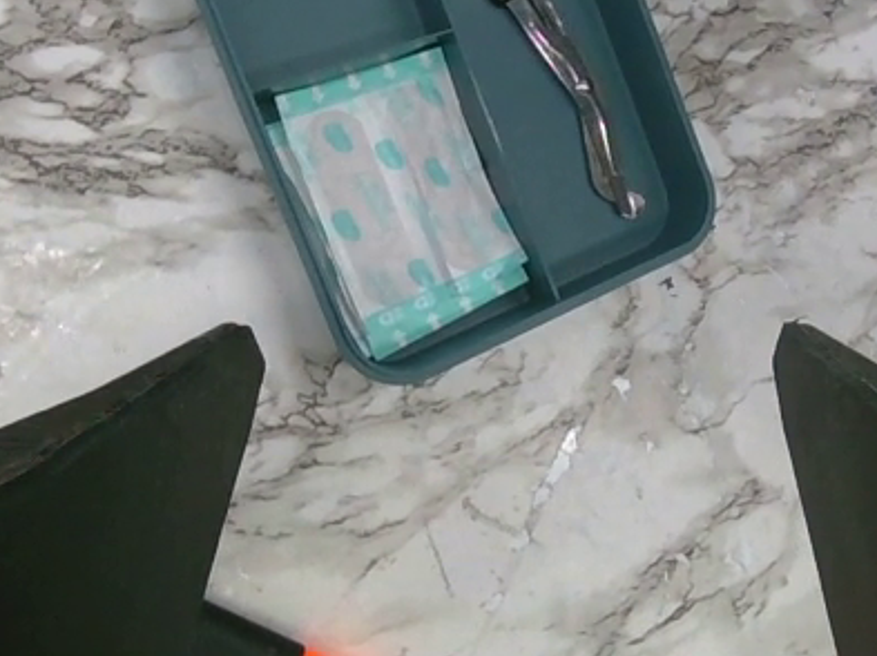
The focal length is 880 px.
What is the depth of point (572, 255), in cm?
34.8
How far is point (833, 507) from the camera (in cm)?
12.0
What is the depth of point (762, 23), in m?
0.396
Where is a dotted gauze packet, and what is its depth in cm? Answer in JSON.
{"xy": [422, 246], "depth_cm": 31.5}
